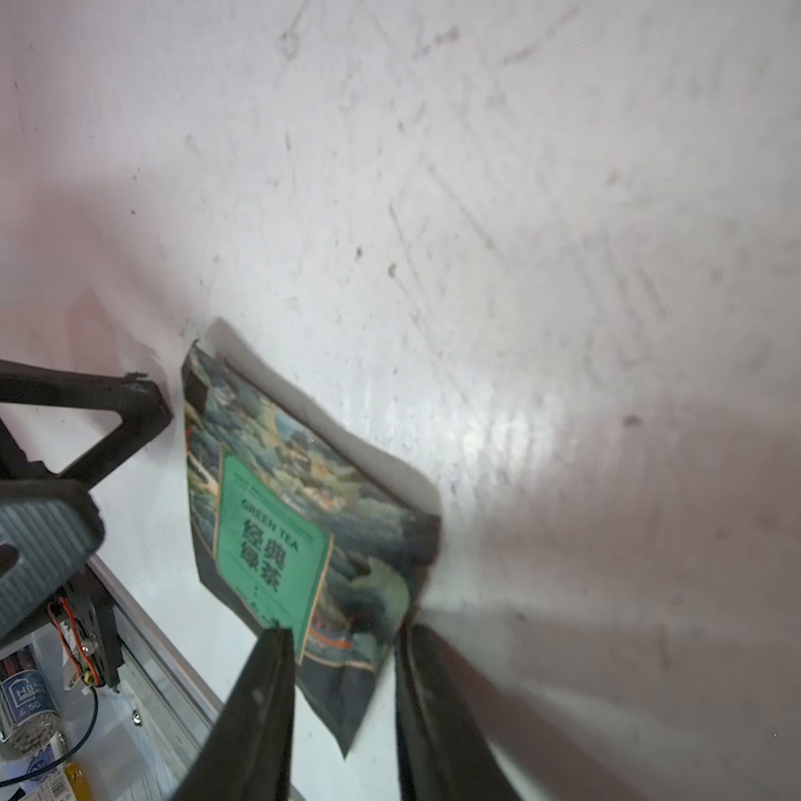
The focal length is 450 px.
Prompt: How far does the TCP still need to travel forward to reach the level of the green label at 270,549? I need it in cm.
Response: Ignoring sideways offset, the green label at 270,549 is ahead of the fingertips along the gripper's axis by 2.5 cm.

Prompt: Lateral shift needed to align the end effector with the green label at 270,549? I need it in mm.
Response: The sideways correction needed to align the end effector with the green label at 270,549 is 22 mm left.

